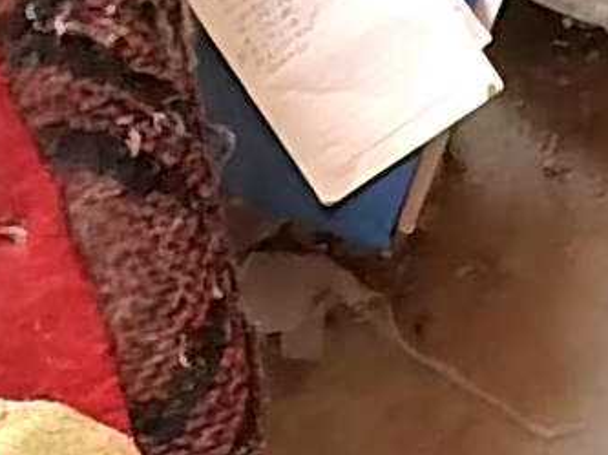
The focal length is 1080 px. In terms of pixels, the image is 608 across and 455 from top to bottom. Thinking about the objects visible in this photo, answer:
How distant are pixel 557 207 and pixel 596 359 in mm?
181

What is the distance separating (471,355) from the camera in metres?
1.230

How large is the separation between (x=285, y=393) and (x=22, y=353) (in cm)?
89.1

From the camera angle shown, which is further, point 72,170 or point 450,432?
point 450,432

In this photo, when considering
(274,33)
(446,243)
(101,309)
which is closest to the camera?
(101,309)

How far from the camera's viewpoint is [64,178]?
0.409 m

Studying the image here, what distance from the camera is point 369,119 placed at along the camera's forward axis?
2.928 ft

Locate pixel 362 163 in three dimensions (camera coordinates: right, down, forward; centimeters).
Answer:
(4.9, -5.3, 89.8)

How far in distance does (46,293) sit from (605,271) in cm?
89.6

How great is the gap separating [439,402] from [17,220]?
894mm

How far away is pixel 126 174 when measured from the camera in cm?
40.6

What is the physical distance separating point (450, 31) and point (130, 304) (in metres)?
0.529

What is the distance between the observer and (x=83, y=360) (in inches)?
16.07

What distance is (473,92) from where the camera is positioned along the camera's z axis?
0.873 meters

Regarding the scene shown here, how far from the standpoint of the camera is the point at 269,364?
50.22 inches

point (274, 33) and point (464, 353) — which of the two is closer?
point (274, 33)

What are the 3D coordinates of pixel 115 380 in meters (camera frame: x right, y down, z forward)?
(-0.069, 0.057, 0.411)

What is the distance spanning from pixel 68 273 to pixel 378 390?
889mm

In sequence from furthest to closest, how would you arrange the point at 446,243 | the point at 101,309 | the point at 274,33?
the point at 446,243, the point at 274,33, the point at 101,309

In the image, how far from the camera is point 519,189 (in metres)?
1.200

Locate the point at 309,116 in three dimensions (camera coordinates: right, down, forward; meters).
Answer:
(0.005, -0.092, 0.899)

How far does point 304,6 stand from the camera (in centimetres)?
88.7
